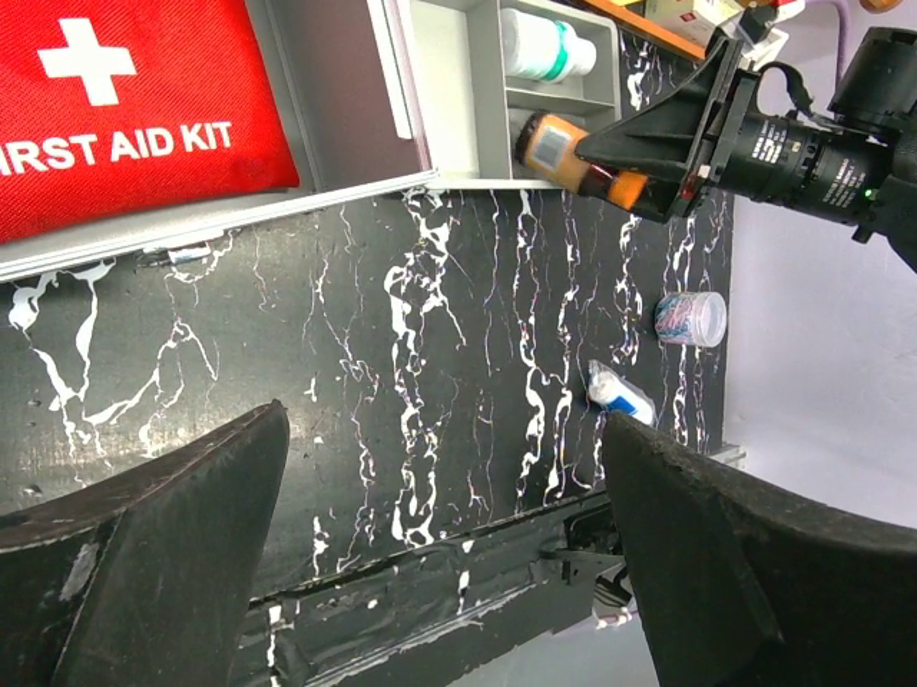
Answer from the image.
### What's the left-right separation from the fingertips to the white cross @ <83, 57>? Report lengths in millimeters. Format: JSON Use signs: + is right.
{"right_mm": -160}

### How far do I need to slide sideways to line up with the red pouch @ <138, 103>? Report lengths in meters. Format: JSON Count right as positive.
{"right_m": -0.14}

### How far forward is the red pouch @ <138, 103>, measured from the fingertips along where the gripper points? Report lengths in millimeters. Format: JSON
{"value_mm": 171}

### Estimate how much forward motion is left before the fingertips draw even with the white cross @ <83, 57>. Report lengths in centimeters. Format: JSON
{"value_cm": 17}

